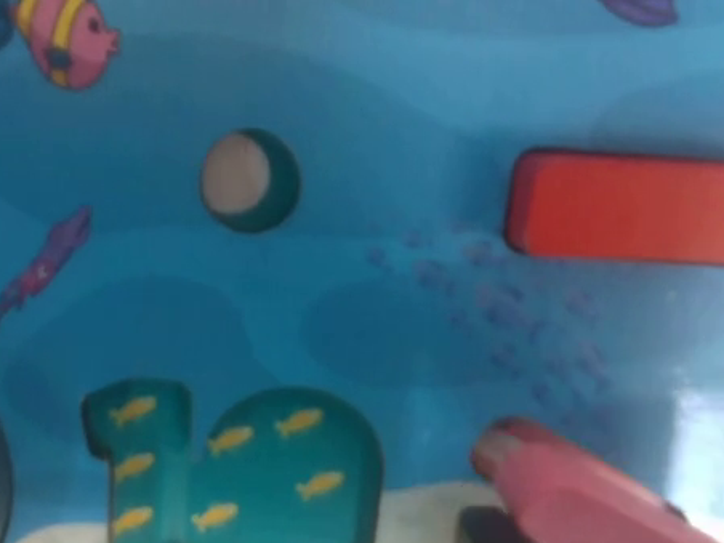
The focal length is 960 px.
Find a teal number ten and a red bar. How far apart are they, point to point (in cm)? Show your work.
Teal number ten: pixel (236, 505), depth ≈ 14.1 cm
Red bar: pixel (647, 205), depth ≈ 12.1 cm
Gap across the image ≈ 6.5 cm
Depth gap = 14.1 − 12.1 = 2.0 cm
Total distance = √(gap across the image² + depth gap²) = √(6.5² + 2.0²) = 6.8 cm
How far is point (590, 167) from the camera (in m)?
0.119
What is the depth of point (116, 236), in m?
0.127
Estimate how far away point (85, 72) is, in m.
0.121
